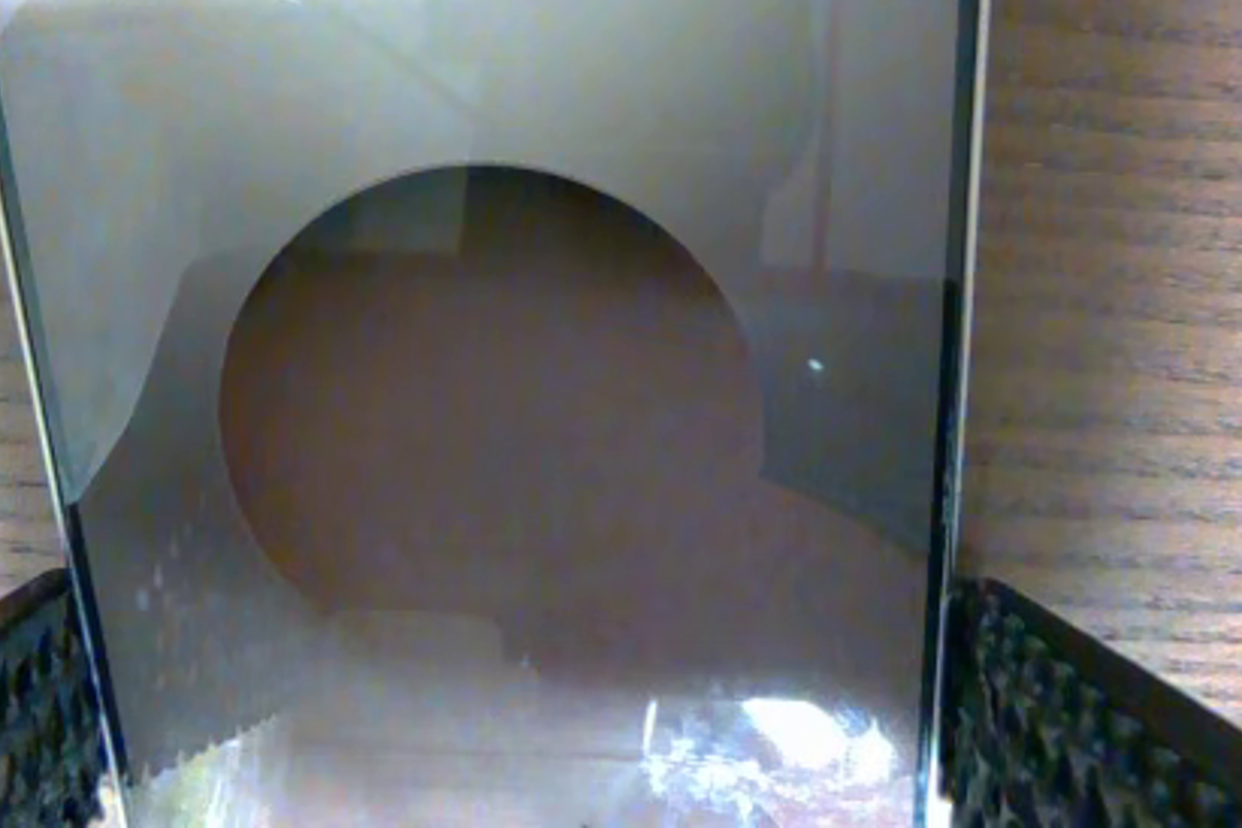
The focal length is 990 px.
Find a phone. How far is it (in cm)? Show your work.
Pixel: (475, 46)
Opposite edges: (13, 284), (968, 284)
Apparent size = 968 - 13 = 955 px
True size ≈ 7.7 cm
Distance = focal length * true size / apparent size = 990 * 7.7 / 955 = 8.0 cm
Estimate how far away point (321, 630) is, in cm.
8.8
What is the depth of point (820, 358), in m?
0.080
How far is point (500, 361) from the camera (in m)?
0.081
